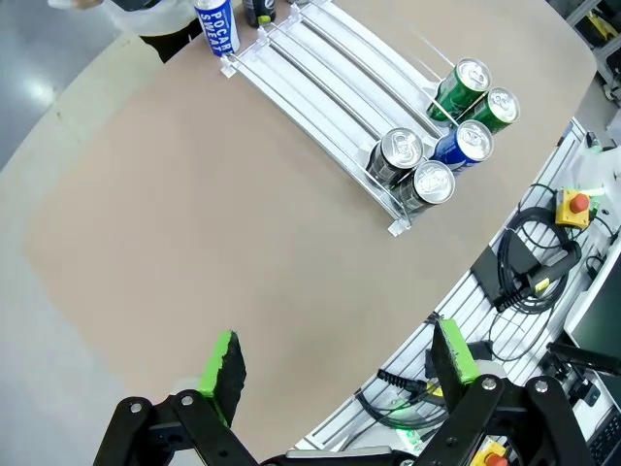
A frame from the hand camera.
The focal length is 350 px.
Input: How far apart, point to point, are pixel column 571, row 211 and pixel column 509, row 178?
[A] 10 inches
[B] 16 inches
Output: [A]
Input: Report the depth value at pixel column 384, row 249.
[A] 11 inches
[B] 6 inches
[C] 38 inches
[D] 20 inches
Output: [D]
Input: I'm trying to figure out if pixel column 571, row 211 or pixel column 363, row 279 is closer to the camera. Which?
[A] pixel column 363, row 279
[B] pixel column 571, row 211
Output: [A]
